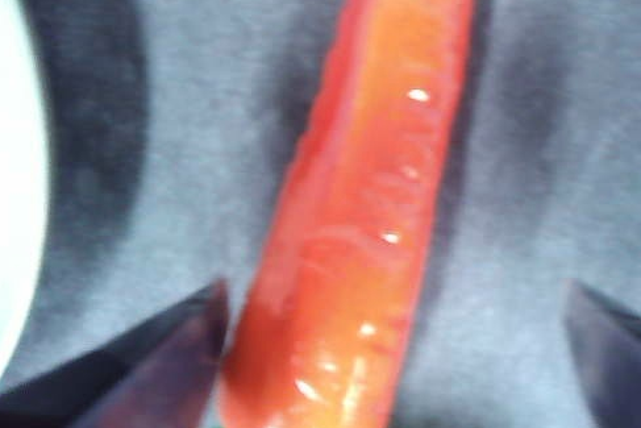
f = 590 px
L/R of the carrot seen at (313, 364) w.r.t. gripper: left
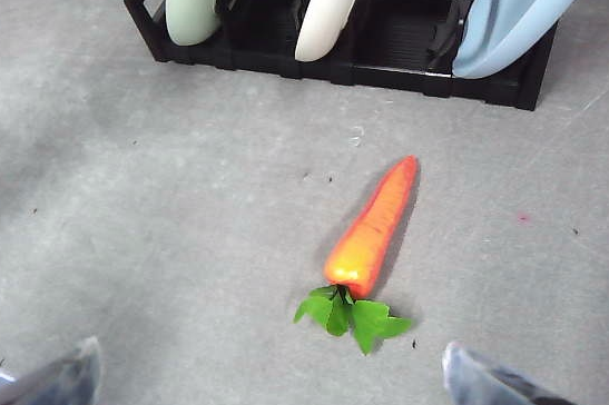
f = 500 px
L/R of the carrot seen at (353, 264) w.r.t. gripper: right
